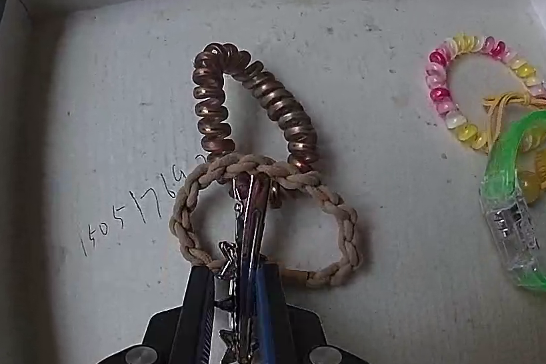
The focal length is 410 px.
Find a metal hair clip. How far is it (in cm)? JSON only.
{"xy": [252, 189], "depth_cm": 13.6}
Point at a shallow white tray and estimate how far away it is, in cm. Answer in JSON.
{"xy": [82, 127], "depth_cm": 15.4}
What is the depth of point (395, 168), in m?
0.150
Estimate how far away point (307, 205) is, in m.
0.144
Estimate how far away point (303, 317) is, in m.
0.096
